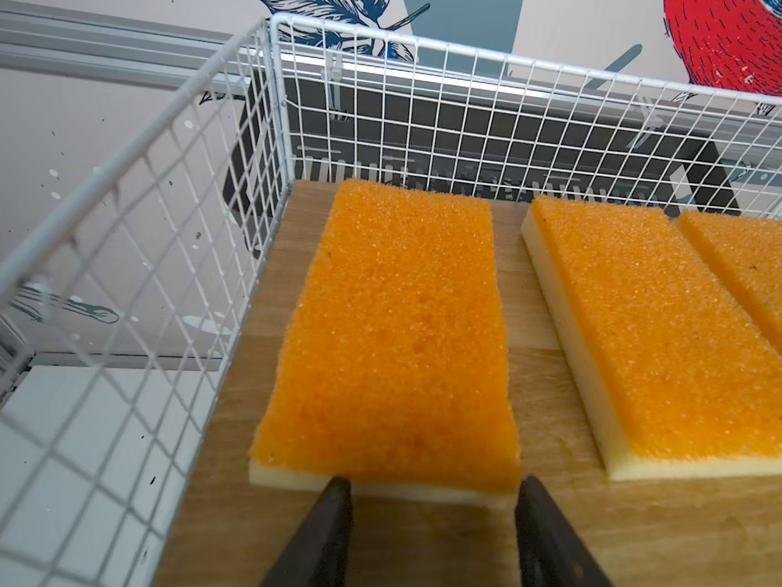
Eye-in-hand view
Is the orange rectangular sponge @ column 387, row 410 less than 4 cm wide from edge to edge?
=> No
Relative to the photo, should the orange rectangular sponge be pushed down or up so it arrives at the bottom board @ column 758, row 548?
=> down
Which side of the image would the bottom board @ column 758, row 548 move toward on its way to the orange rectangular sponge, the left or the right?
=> left
